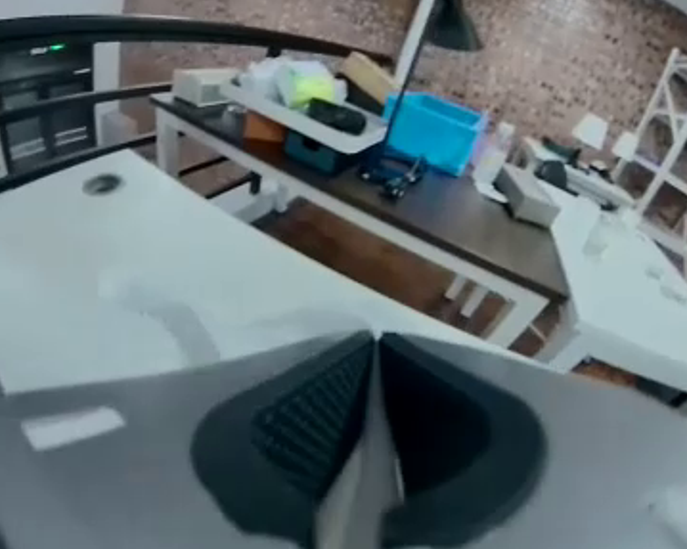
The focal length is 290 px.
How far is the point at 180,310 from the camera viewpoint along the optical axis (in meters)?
0.282

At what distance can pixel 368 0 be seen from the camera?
184.9 cm

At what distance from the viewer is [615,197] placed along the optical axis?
1369 mm

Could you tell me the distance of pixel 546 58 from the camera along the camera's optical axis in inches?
59.58

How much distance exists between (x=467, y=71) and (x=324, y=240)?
73.69 inches

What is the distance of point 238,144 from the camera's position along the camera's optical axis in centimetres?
61.5

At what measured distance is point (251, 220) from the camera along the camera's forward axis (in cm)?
159.7

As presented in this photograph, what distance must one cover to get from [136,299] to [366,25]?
9.482ft

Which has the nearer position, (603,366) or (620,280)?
(620,280)

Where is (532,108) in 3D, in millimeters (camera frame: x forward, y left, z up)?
(1794, -1571, 1301)

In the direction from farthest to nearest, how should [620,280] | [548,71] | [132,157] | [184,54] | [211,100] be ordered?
[184,54], [548,71], [211,100], [620,280], [132,157]

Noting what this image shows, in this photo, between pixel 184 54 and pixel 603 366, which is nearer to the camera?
pixel 603 366

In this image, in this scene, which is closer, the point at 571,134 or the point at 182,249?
the point at 182,249

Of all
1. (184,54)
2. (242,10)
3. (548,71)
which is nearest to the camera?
(548,71)

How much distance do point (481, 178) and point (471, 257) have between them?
37.9 cm

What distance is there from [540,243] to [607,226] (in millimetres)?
195

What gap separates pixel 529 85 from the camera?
1.704 metres

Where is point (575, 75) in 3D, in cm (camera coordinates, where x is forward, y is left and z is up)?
(148.2, -185.3, 147.6)

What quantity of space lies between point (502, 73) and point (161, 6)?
5.017 metres

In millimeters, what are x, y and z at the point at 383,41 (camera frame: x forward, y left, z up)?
(2025, -328, 2084)

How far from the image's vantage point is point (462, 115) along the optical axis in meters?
0.943

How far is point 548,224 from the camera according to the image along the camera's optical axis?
0.622 metres

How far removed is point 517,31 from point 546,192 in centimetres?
203.7
